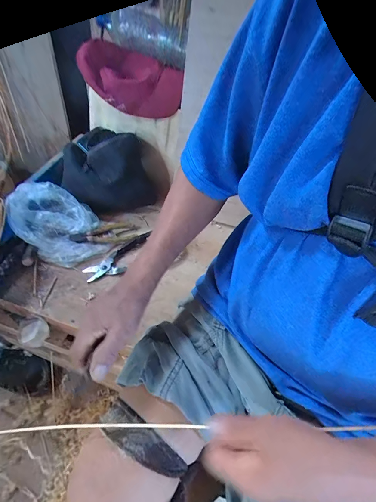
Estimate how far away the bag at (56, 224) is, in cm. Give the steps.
Endpoints: (20, 184), (99, 255)
Actual size ≈ 23.4 cm
Size in pixels = √((99 − 20)² + (255 − 184)²) = 106 px
Focal length ≈ 270 px
Depth = focal length × actual size ÷ size in pixels = 270 × 23.4 ÷ 106 = 59.6 cm
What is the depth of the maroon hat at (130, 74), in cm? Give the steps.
Endpoints: (76, 61), (181, 101)
Actual size ≈ 28.2 cm
Size in pixels = √((181 − 76)² + (101 − 61)²) = 112 px
Depth = focal length × actual size ÷ size in pixels = 270 × 28.2 ÷ 112 = 68.0 cm
